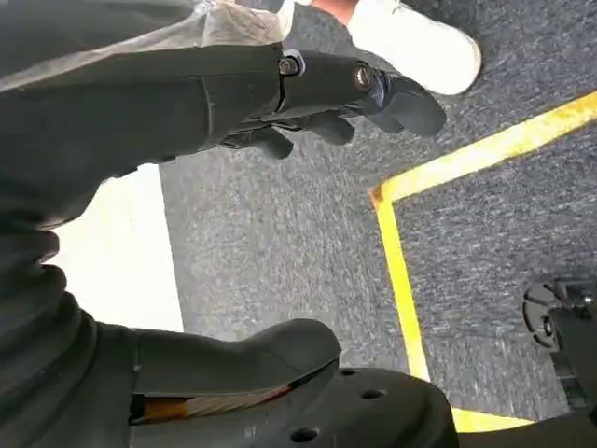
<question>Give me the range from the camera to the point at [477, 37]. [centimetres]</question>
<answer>I'd estimate 59.0 centimetres.</answer>
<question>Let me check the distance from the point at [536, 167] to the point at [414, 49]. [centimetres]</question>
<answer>~26.2 centimetres</answer>
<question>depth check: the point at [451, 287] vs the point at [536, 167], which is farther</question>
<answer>Farther: the point at [451, 287]</answer>
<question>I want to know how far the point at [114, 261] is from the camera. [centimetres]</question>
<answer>Maybe 162.8 centimetres.</answer>
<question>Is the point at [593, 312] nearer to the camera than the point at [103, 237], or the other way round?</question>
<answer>Should be the point at [593, 312].</answer>
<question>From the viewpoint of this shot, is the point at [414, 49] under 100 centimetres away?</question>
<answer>Yes.</answer>
